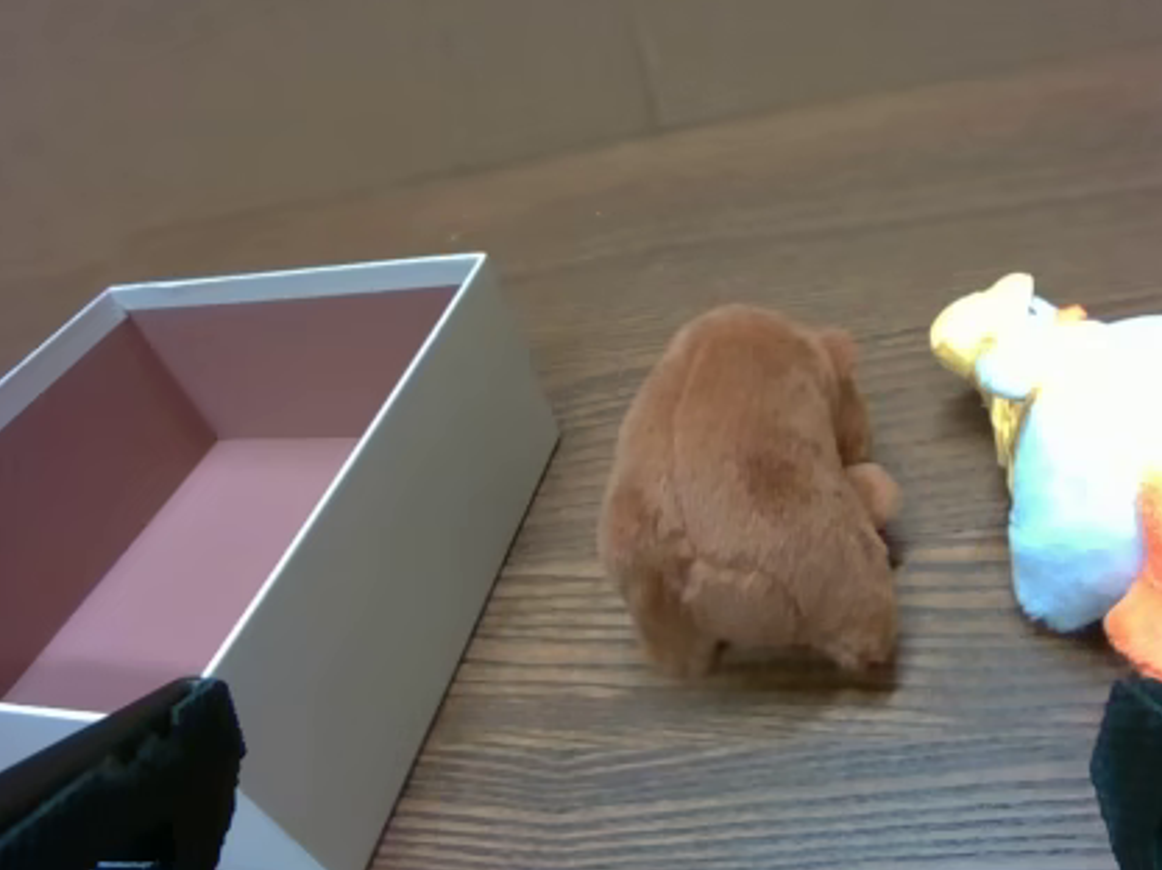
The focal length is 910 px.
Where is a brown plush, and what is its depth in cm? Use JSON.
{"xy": [753, 503], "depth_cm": 23.8}
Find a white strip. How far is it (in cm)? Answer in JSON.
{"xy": [374, 277], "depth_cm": 34.9}
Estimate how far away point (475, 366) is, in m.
0.322
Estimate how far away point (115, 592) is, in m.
0.379
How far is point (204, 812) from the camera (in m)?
0.090
